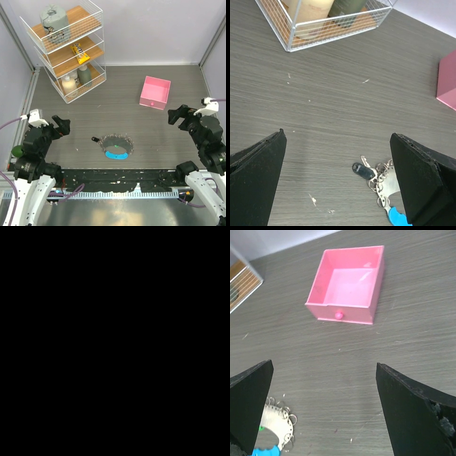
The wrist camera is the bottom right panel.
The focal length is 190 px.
The pink square box at pixel 347,285 lies roughly 396mm from the fingertips.
